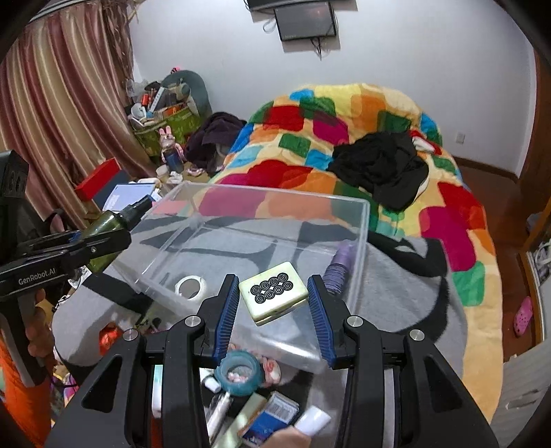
Starting your eye at the purple bottle near (339,267) in the image and moving it to the green spray bottle near (109,222), does your gaze move right or left? left
With one ping from a sonar on the camera, would it pick up the echo off the cream tile near (274,297) after the one off the purple bottle near (339,267)? no
If this photo were converted to a disparity image with closer points shown lighter, which would be darker, the tape roll near (190,287) or the cream tile near (274,297)? the tape roll
For an arm entering from the left edge of the camera's view, which of the green spray bottle near (109,222) or the purple bottle near (339,267) is first in line? the green spray bottle
To tow the tape roll near (190,287) farther from the cream tile near (274,297), which way should the robot drag it, right or left? left
